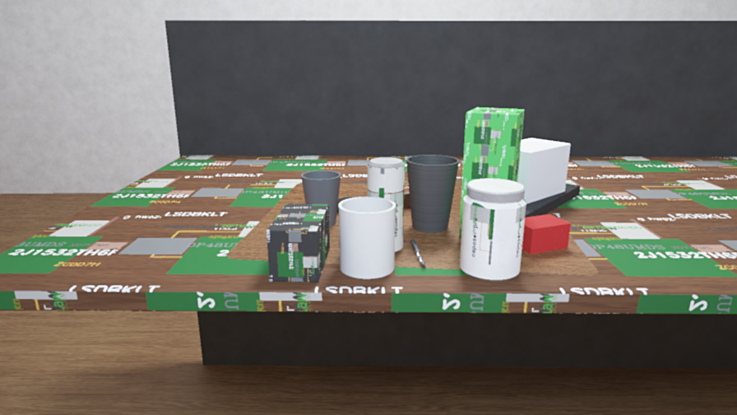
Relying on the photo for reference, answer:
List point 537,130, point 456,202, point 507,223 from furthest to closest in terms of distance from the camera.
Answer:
point 537,130 → point 456,202 → point 507,223

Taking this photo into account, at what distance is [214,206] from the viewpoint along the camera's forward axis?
0.96 metres

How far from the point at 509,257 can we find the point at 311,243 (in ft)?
0.82

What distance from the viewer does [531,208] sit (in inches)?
34.46

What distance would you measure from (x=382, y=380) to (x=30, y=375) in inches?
43.68

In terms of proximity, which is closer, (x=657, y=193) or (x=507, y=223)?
(x=507, y=223)

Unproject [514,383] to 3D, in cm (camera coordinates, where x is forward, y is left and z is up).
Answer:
(155.1, -45.2, -54.3)

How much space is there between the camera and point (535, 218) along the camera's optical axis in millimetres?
764

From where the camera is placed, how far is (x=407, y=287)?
2.055 ft

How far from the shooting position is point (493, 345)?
1.61 m

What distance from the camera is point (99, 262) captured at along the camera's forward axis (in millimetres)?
702

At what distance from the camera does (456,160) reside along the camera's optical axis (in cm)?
81.2

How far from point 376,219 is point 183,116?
0.97 m

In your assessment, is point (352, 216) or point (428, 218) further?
point (428, 218)

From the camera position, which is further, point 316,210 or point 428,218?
point 428,218

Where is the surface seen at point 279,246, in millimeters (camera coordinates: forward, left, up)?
(627, 112, -49)

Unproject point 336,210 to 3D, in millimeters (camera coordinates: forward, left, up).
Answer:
(844, 55, -5)

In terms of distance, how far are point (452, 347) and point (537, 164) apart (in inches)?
35.11

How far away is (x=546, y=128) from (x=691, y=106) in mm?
396

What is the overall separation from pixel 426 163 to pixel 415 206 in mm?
86

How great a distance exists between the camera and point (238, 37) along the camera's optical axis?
1340 millimetres

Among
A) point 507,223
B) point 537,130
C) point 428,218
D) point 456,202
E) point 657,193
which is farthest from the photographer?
point 537,130

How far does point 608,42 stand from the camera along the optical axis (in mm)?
1335
